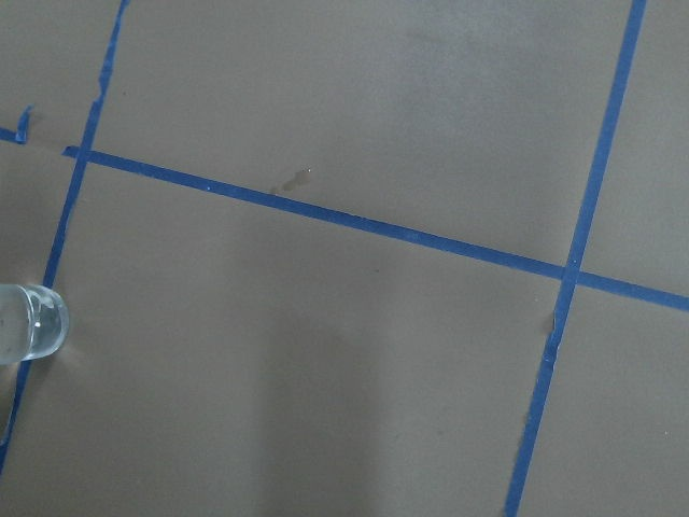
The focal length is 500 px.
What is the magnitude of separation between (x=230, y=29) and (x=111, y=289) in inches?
9.20

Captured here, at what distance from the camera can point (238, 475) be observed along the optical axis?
1.278ft

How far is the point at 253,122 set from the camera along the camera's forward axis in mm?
401

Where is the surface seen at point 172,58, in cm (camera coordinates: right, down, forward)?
(-14.3, -16.4, 41.1)

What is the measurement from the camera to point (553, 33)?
1.247 feet

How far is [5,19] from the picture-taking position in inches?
16.88

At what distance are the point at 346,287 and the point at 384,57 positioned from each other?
7.22 inches

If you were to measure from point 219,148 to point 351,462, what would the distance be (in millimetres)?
269

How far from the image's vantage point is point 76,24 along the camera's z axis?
42.2 centimetres

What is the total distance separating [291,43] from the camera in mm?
401

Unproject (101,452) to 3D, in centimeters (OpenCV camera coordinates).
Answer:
(-19.7, 15.8, 40.2)

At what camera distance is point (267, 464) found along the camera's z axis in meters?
0.39

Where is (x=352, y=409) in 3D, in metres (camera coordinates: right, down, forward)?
(0.005, 0.118, 0.383)

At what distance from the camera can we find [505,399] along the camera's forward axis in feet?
1.22

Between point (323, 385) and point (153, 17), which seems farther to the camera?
point (153, 17)

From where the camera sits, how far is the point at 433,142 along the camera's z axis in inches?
15.20

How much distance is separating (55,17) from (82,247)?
0.654 feet

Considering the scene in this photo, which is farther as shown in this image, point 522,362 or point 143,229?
point 143,229

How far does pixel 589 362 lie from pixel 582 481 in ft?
0.29

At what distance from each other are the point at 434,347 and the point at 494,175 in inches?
5.48
